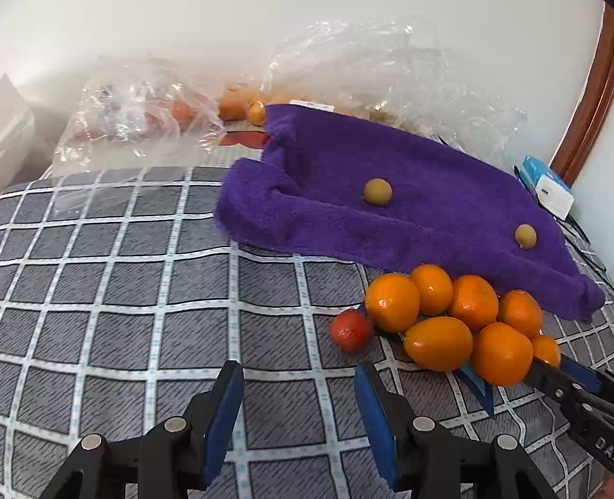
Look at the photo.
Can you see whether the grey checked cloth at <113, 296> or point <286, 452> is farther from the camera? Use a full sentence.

Of the grey checked cloth at <113, 296> and point <286, 452>, the more remote from the camera is the grey checked cloth at <113, 296>.

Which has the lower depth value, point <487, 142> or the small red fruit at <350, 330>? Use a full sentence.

Of point <487, 142> and the small red fruit at <350, 330>, nearest the camera position is the small red fruit at <350, 330>.

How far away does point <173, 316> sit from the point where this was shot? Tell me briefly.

Along the camera's viewing axis, point <173, 316> is 14.2 cm out.

